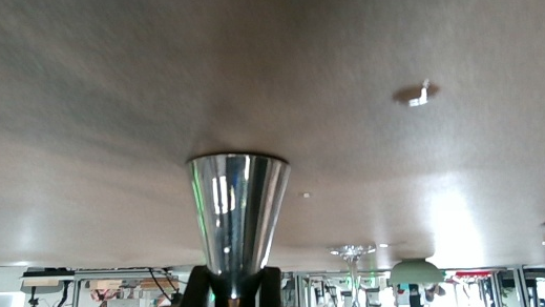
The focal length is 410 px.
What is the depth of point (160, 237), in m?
0.373
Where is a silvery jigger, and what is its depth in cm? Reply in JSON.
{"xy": [236, 217], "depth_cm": 14.2}
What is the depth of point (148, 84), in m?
0.093
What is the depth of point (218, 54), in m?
0.082
